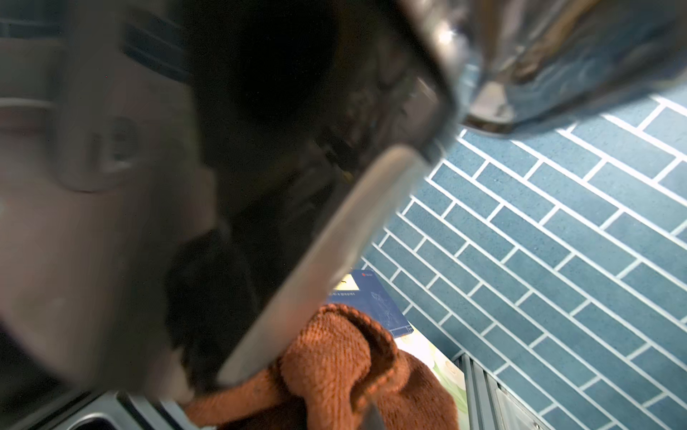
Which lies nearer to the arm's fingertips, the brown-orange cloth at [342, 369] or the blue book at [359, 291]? The nearer one: the brown-orange cloth.
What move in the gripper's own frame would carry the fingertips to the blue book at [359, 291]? It's 3.9 cm to the right, 17.7 cm down and 25.0 cm forward in the gripper's frame.
